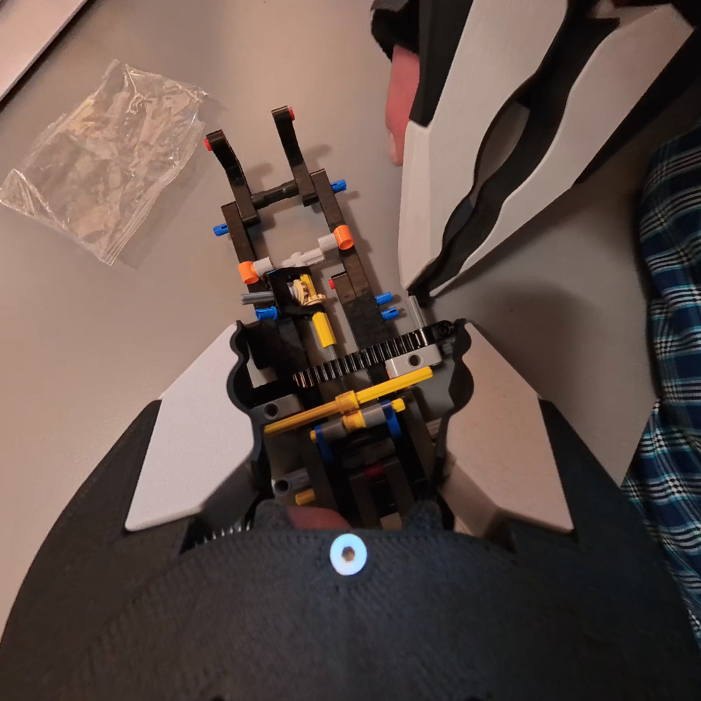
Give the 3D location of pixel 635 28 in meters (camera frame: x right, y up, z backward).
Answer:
(0.077, 0.086, -0.079)

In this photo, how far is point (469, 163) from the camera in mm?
98

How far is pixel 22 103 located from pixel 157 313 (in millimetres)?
166

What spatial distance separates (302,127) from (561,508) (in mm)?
211

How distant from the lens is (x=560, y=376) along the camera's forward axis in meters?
0.14

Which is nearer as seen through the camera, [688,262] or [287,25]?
[688,262]

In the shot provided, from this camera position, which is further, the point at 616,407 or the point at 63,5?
the point at 63,5

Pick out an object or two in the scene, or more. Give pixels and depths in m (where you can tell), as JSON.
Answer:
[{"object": "crumpled clear plastic bag", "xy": [102, 163]}, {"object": "black gear rack", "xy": [379, 354], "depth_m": 0.132}, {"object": "long black Lego Technic chassis", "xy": [332, 208], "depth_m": 0.148}]

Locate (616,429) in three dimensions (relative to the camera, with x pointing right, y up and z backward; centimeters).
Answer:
(12.6, -3.7, -13.9)

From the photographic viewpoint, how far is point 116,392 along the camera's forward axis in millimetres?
145

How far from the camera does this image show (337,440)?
128mm

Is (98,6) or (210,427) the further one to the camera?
(98,6)

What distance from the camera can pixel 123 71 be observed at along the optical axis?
0.596ft

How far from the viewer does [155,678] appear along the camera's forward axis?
0.04 meters

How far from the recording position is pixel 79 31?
0.619 feet

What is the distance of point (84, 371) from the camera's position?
147 millimetres

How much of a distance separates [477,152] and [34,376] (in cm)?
22.0

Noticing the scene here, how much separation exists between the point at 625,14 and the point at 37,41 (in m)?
0.31
